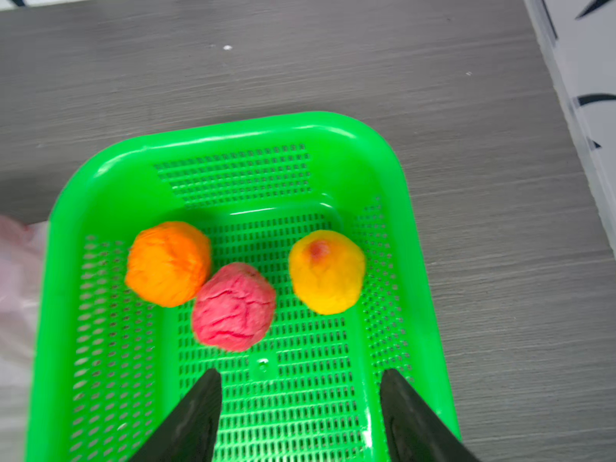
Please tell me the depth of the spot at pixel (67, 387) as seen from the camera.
About 17.6 centimeters
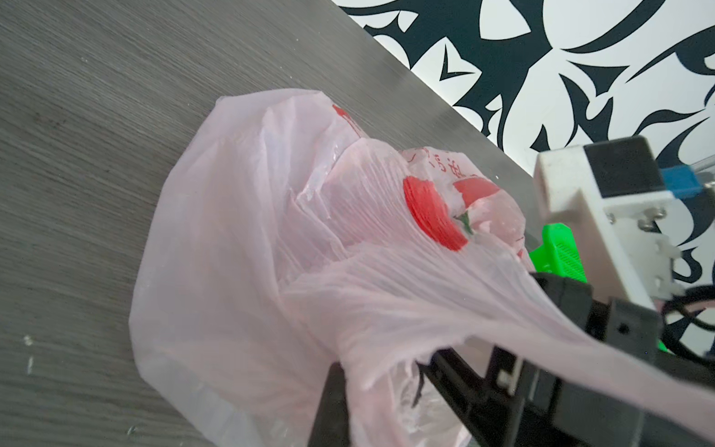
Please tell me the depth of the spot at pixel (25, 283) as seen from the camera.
About 15.3 centimeters
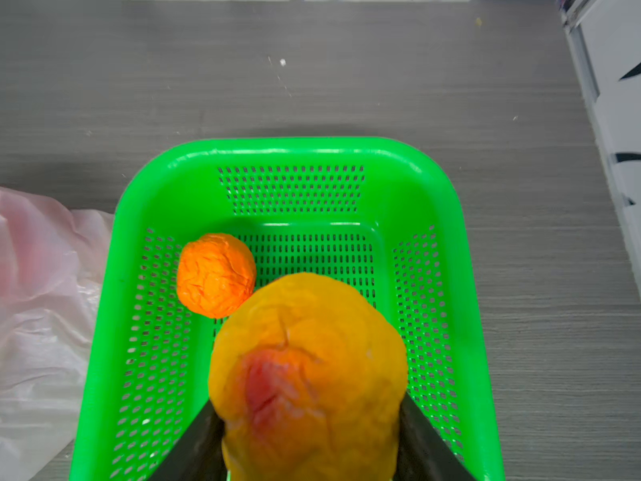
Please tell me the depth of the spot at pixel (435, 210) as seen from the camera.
About 21.6 centimeters
